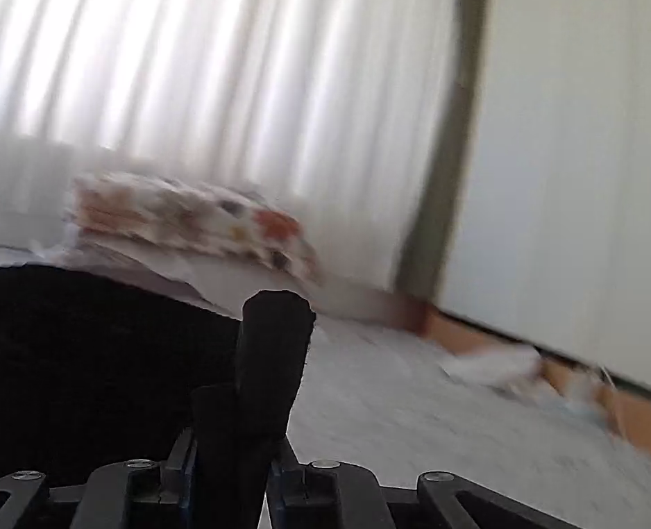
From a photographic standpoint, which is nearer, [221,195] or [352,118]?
[221,195]

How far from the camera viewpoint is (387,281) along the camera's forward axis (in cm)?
210.7

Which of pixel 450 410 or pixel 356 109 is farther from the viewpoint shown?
pixel 356 109

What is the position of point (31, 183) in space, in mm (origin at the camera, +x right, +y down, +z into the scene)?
(-992, -300, 1554)

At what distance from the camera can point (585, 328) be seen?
4.313 feet

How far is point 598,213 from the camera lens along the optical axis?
1.358 meters

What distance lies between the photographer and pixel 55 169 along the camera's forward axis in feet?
5.204

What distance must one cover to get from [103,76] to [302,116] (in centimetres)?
74.9

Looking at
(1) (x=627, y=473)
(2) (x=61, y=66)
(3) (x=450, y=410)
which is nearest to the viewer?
(1) (x=627, y=473)

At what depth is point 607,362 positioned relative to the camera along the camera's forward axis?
1.218m

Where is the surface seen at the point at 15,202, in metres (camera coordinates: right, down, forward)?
(-1.048, -0.237, 1.537)

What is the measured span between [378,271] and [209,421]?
198.7 centimetres

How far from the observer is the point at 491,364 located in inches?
53.21

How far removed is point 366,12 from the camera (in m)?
1.963

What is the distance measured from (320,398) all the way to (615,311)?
2.889 ft

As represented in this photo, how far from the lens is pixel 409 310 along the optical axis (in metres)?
2.109

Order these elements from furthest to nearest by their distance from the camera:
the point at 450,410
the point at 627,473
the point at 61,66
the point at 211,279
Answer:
the point at 61,66 → the point at 211,279 → the point at 450,410 → the point at 627,473

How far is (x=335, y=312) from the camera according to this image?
6.744 ft

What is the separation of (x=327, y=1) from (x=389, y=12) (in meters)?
0.279

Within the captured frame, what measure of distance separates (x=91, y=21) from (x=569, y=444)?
1.900 m

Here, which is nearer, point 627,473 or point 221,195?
point 627,473

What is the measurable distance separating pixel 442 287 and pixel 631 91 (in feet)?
3.395

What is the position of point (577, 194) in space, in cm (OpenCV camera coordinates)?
(77.9, -22.4, 144.3)
